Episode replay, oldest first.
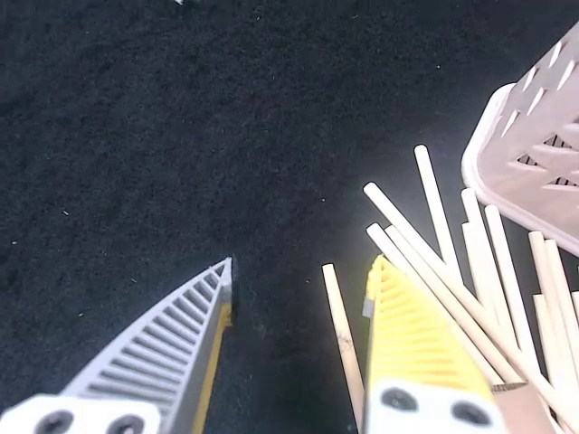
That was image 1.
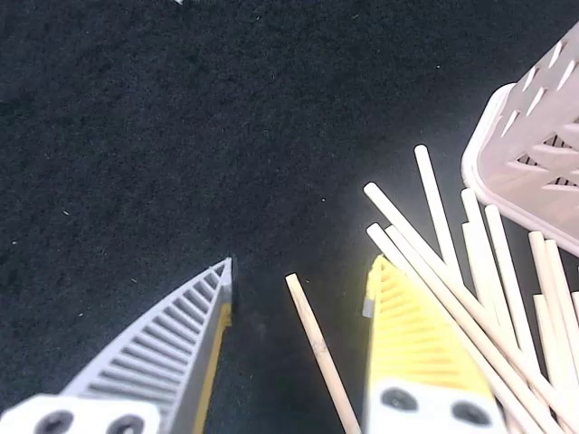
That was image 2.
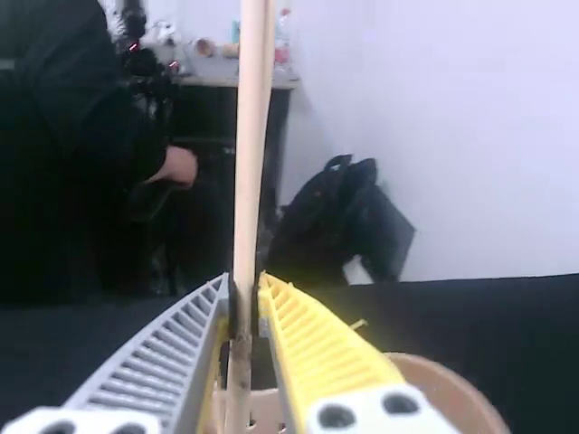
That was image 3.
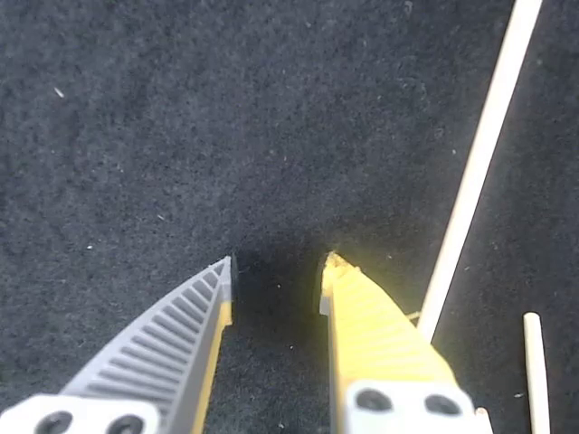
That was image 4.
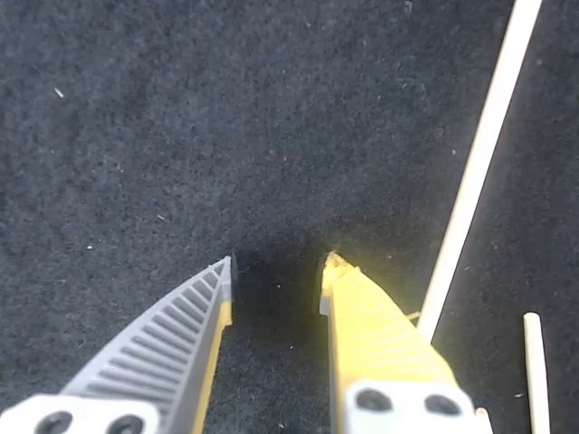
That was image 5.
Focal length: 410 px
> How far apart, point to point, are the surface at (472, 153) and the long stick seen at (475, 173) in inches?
0.2 in.
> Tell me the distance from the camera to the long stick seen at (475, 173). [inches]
4.7 in.
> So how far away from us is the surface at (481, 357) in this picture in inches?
5.5 in.
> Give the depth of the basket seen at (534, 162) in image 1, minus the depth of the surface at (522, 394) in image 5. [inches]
0.9 in.
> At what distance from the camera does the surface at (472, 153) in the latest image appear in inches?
4.7 in.
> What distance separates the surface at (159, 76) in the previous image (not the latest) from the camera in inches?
4.4 in.
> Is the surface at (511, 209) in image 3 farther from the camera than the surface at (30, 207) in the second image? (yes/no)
Yes.
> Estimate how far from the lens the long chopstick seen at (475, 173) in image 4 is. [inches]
4.7 in.
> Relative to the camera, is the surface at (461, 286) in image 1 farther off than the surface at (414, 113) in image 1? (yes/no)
No.
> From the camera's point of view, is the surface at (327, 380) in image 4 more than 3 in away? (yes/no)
Yes.
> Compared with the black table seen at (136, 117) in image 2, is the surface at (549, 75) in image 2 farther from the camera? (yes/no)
No.
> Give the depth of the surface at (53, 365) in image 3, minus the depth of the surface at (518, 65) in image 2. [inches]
6.3 in.
